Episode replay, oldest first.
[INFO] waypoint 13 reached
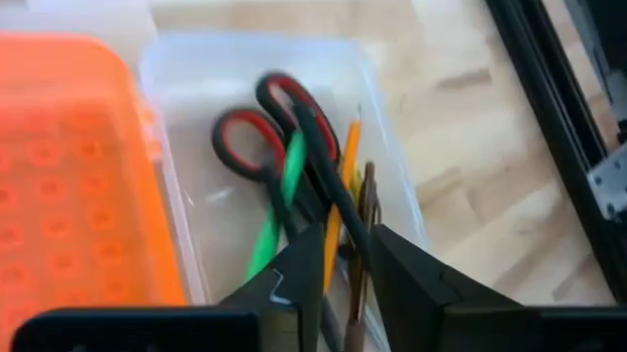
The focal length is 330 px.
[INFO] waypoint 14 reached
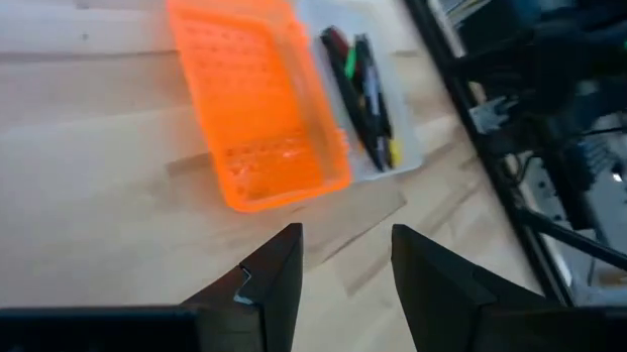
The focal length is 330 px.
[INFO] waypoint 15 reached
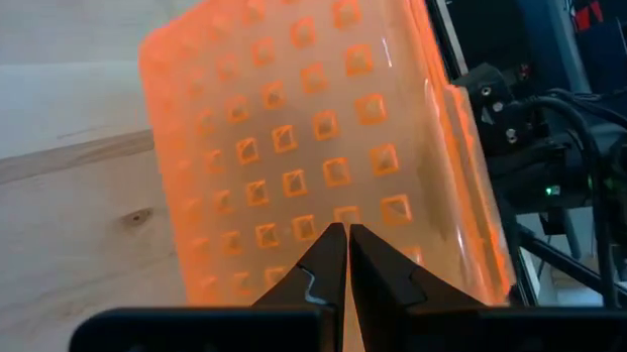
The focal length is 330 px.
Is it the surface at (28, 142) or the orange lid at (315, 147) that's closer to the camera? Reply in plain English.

The orange lid at (315, 147) is in front.

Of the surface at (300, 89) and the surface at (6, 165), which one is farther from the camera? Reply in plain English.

It's the surface at (6, 165).

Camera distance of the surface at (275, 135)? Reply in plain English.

Approximately 0.140 m.

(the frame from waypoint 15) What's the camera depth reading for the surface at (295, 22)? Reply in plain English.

Around 0.131 m.

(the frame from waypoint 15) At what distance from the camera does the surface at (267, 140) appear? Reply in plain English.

0.142 m or so.

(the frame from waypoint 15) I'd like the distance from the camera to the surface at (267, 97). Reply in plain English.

Roughly 0.140 m from the viewpoint.

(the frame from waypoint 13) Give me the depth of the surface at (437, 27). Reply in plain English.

0.379 m from the camera.

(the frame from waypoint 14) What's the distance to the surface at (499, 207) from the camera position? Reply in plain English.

I'd estimate 0.616 m.

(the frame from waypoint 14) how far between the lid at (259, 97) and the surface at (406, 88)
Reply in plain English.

0.317 m

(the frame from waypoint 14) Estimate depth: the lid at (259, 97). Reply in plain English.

About 0.350 m.

